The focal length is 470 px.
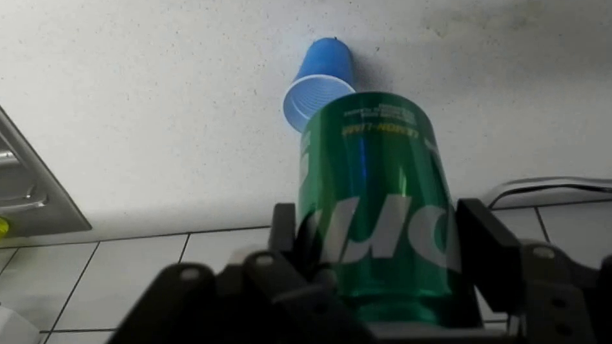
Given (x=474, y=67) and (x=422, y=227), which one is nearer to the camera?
(x=422, y=227)

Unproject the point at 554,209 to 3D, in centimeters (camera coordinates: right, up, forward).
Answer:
(38.4, -5.8, 74.8)

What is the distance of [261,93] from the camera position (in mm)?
662

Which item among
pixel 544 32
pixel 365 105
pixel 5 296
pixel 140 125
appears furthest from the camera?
pixel 5 296

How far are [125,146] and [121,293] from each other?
26.6 centimetres

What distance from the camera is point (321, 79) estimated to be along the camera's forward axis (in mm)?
515

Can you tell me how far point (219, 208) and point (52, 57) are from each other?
352 mm

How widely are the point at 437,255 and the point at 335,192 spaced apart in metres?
0.037

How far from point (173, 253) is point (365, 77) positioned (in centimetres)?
48.7

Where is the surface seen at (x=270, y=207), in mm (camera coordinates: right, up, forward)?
(-61, -62, 817)

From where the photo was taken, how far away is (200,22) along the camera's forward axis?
1.973 feet

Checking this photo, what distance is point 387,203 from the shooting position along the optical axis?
14.5 centimetres

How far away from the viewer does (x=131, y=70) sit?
66.1 cm

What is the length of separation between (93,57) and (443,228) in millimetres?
636

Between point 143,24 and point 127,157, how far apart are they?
0.247 meters

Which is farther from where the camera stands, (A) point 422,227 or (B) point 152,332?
(A) point 422,227

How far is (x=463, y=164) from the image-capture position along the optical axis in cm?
70.2

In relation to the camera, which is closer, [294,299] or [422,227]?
[294,299]

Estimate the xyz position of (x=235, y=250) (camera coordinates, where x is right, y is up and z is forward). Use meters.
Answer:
(-0.126, -0.140, 0.835)

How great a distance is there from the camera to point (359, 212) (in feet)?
0.470

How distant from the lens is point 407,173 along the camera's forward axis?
6.12 inches

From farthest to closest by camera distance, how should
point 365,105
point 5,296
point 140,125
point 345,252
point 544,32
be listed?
point 5,296, point 140,125, point 544,32, point 365,105, point 345,252

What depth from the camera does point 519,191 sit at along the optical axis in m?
0.722
